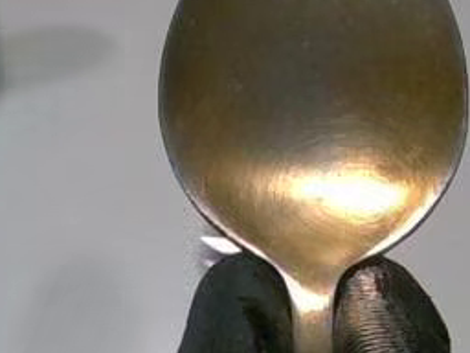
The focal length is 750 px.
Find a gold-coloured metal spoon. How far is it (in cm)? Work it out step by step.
Location: (313, 100)
Opposite edges: (160, 80), (430, 209)
Size in pixels = √((430 − 160)² + (209 − 80)²) = 299 px
Actual size ≈ 4.6 cm
Distance from the camera = focal length × actual size ÷ size in pixels = 750 × 4.6 ÷ 299 = 11.5 cm
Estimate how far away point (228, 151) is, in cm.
11.3
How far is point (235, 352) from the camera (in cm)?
7.3
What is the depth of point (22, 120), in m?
0.387
